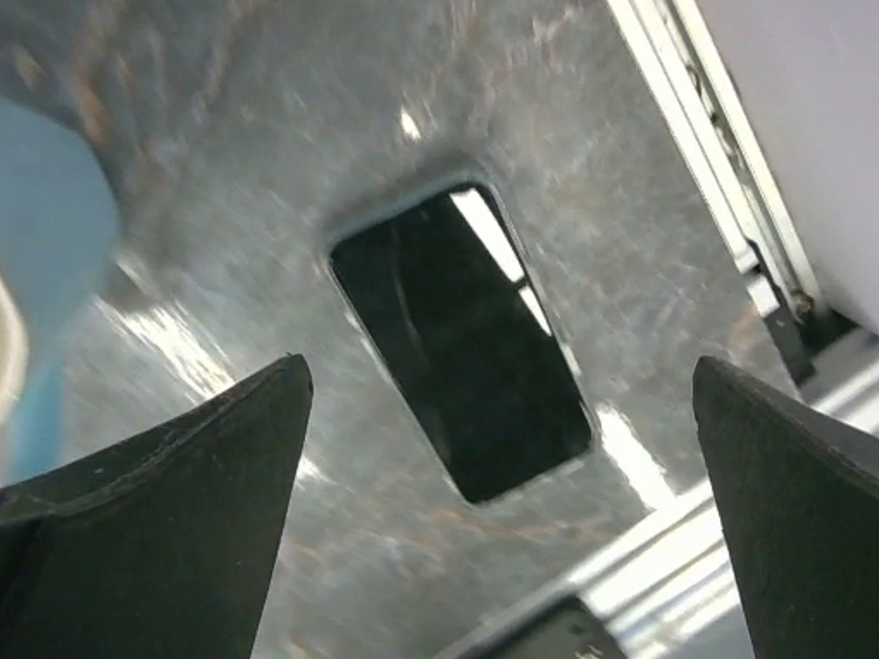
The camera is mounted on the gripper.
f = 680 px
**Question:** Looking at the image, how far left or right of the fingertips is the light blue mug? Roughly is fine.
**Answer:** 116mm to the left

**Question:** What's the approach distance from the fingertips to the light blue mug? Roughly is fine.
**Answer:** ~42mm

